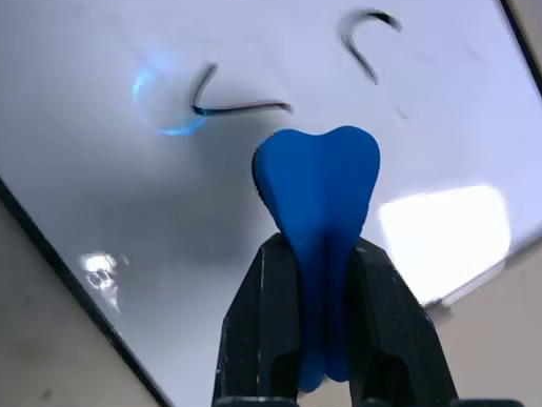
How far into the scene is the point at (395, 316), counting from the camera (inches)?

3.4 inches

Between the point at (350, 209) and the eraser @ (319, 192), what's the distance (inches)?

0.4 inches

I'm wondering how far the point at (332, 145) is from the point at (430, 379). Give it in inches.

2.4 inches

